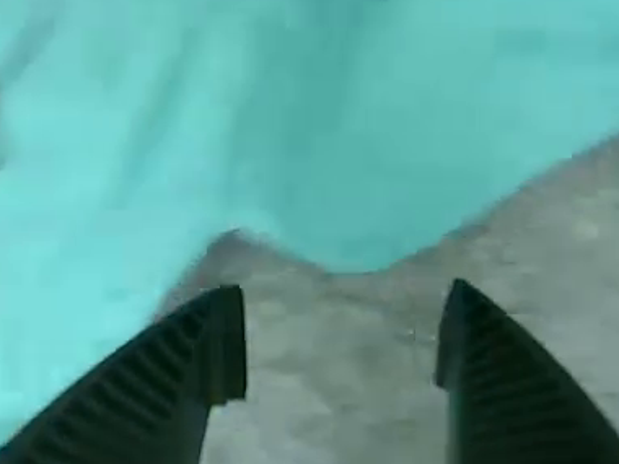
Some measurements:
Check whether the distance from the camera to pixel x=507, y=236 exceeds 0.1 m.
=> Yep.
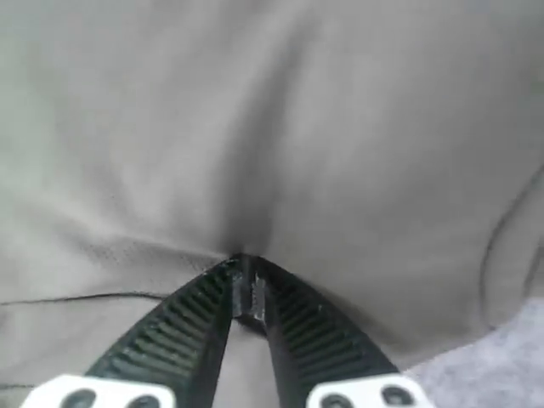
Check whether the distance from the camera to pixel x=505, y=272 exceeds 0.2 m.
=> Nope.
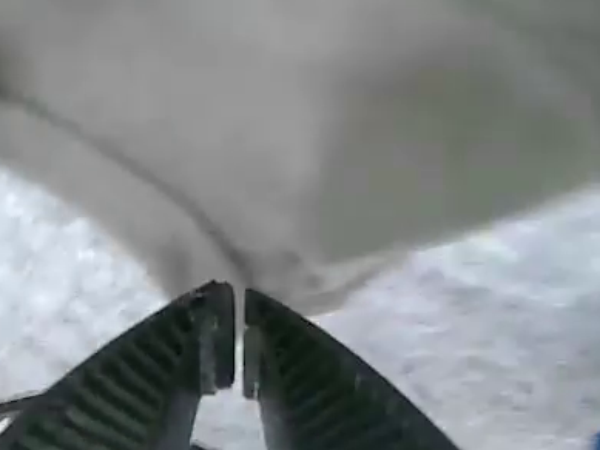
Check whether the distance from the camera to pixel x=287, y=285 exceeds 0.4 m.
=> Nope.
